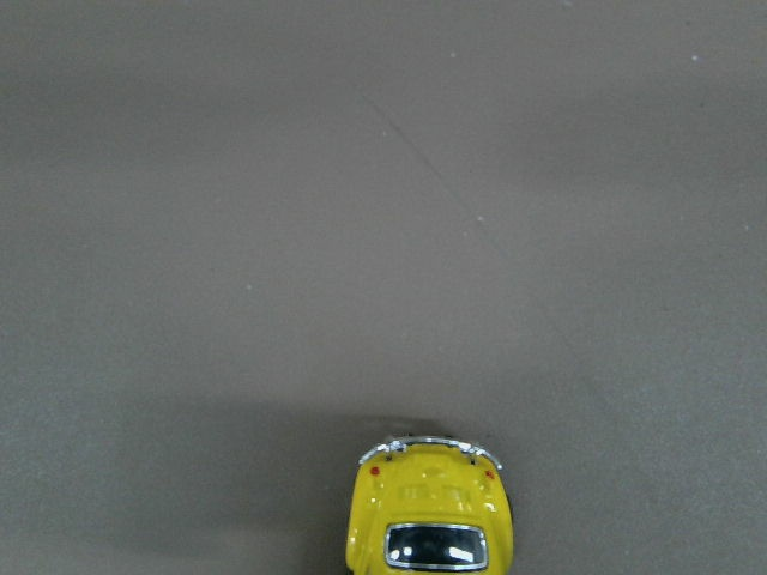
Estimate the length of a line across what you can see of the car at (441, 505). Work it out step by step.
Real size ≈ 4.5 cm
Edges: (351, 505), (509, 505)
Size in pixels = 509 - 351 = 158 px
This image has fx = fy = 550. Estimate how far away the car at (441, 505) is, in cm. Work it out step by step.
Depth = focal length * real size / size in pixels = 550 * 4.5 / 158 = 15.7 cm
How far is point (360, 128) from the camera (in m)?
0.184
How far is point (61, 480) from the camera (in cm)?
17.8
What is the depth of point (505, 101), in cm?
18.3
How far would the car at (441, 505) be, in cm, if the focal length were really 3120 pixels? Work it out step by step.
Depth = focal length * real size / size in pixels = 3120 * 4.5 / 158 = 88.9 cm
